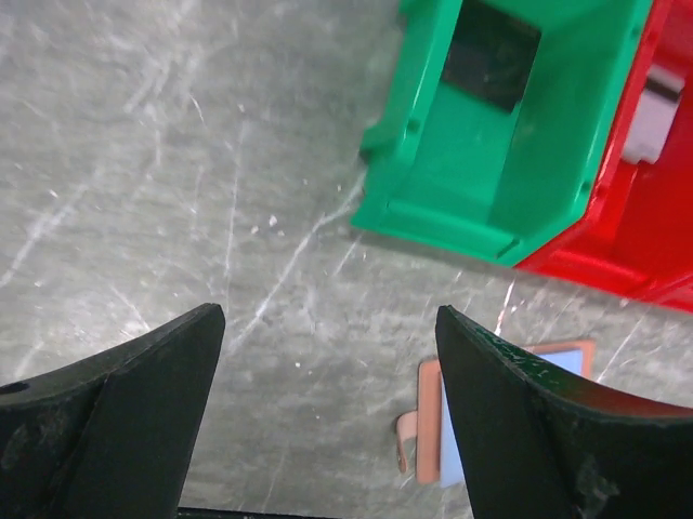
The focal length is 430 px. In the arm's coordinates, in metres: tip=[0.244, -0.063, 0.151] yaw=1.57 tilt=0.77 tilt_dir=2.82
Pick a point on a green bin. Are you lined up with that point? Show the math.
Green bin: pixel (470, 177)
Going straight down, the gripper lands at: (289, 260)
Gap right in the image ≈ 0.131 m
Gap up in the image ≈ 0.056 m
Image right, in the arm's axes = (cos(yaw), sin(yaw)) = (cos(1.57), sin(1.57)) = (0.001, 1.000)
Image up, in the arm's axes = (-sin(yaw), cos(yaw)) = (-1.000, 0.001)
Move = gap right × image right + gap up × image up = 0.131 × (0.001, 1.000) + 0.056 × (-1.000, 0.001) = (-0.056, 0.131) m
Goal = tip + move = (0.244, -0.063) + (-0.056, 0.131) = (0.188, 0.068) m
Length of the move = √((-0.056)² + 0.131²) = 0.142 m
Lined up (within 0.02 m)? 0.142 ≥ 0.02, so no
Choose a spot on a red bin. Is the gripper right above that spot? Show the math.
Red bin: pixel (629, 249)
Going straight down, the gripper lands at: (289, 260)
Gap right in the image ≈ 0.276 m
Gap up in the image ≈ 0.000 m
Image right, in the arm's axes = (cos(yaw), sin(yaw)) = (cos(1.57), sin(1.57)) = (0.001, 1.000)
Image up, in the arm's axes = (-sin(yaw), cos(yaw)) = (-1.000, 0.001)
Move = gap right × image right + gap up × image up = 0.276 × (0.001, 1.000) + 0.000 × (-1.000, 0.001) = (0.000, 0.276) m
Goal = tip + move = (0.244, -0.063) + (0.000, 0.276) = (0.244, 0.213) m
Length of the move = √(0.000² + 0.276²) = 0.276 m
Lined up (within 0.02 m)? 0.276 ≥ 0.02, so no
